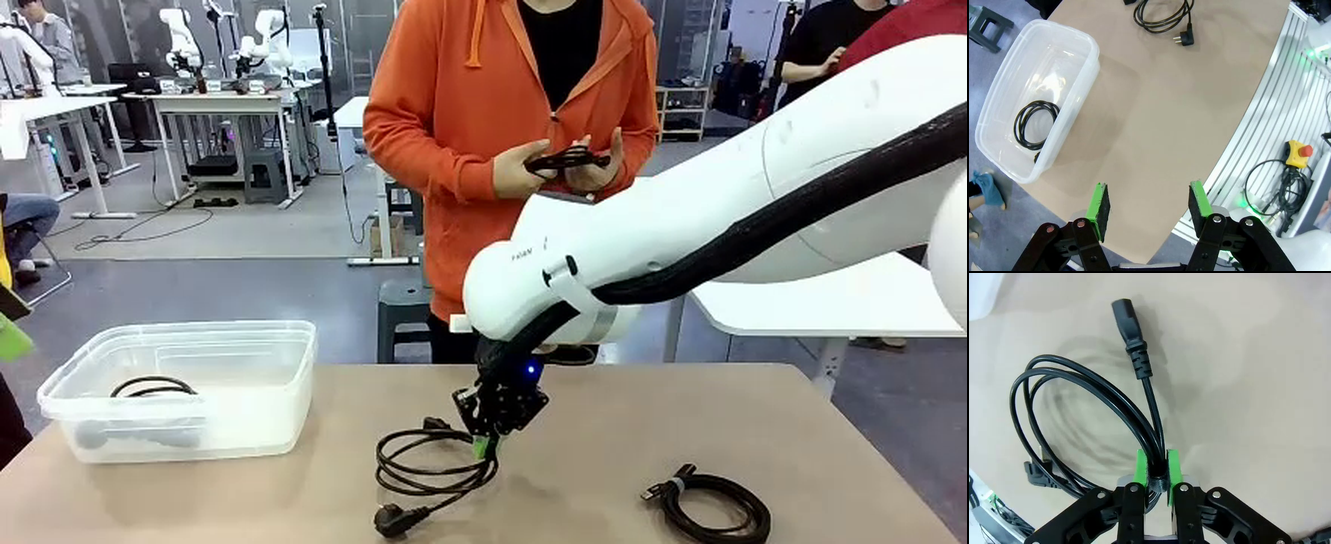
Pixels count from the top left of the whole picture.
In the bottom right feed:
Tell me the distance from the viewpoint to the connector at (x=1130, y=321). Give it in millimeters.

About 129 mm.

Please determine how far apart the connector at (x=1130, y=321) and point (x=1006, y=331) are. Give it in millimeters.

approx 181 mm

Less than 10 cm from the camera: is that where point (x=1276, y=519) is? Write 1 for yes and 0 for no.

0

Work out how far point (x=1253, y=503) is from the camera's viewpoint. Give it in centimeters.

Its depth is about 18.3 cm.

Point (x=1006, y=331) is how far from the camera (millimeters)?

Estimated at 194 mm.

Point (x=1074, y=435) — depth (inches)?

Estimated at 8.2 in.

